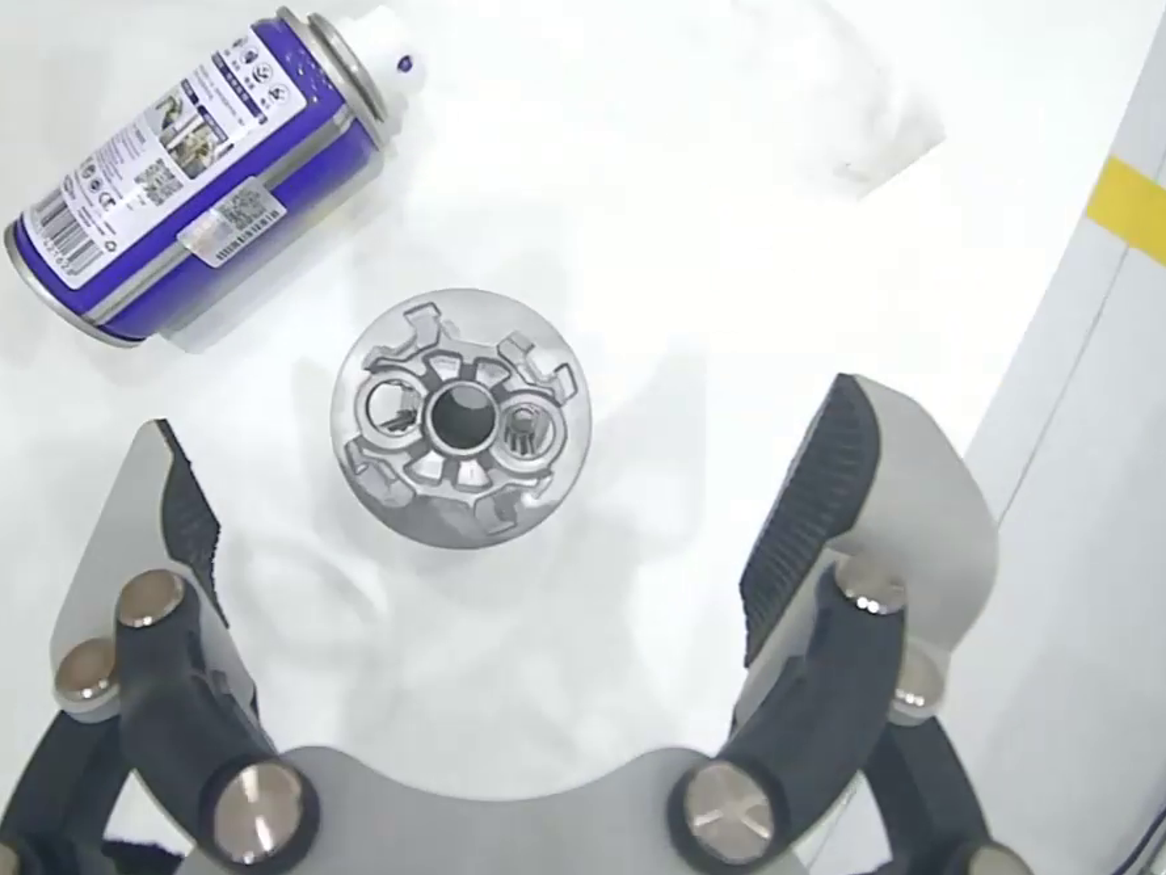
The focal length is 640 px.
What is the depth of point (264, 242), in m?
0.179
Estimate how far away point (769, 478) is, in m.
0.197
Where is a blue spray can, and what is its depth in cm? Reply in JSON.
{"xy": [276, 123], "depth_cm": 15.4}
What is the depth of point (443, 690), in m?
0.198
